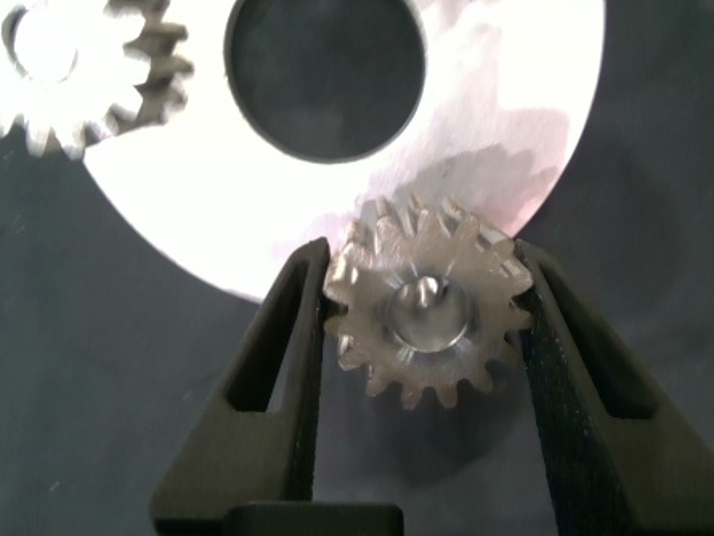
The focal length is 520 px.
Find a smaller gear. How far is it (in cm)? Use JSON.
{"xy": [427, 276], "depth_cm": 10.3}
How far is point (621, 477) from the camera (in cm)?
6.7
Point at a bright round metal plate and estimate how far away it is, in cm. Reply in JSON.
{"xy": [223, 201], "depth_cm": 14.5}
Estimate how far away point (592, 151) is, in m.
0.146
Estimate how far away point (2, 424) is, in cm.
18.2
